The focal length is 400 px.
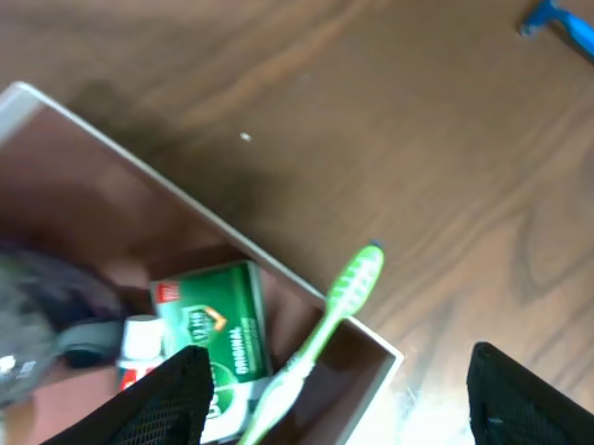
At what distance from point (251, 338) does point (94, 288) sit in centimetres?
8.5

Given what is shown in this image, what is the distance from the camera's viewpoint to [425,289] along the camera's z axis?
0.25m

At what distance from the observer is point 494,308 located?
9.73 inches

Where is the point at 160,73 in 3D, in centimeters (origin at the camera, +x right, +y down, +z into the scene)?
(-9.0, -9.9, 27.5)

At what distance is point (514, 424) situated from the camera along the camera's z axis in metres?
0.07

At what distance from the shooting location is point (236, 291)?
215 millimetres

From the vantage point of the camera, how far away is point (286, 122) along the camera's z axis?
27.0cm

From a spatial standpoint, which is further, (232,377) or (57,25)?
(57,25)

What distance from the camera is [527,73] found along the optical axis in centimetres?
28.3

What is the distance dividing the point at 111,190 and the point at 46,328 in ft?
0.40

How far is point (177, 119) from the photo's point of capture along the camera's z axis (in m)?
0.27

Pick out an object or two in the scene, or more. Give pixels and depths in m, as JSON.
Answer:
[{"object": "toothpaste tube", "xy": [134, 359], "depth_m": 0.206}, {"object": "green toothbrush", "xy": [329, 318], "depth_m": 0.148}, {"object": "green soap box", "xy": [222, 340], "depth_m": 0.209}]

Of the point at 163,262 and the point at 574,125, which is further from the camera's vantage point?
the point at 574,125

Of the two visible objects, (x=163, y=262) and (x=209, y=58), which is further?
(x=209, y=58)

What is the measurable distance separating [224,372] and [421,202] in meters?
0.16

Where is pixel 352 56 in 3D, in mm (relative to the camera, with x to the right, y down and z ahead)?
(39, -118, 282)

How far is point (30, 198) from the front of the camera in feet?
0.72
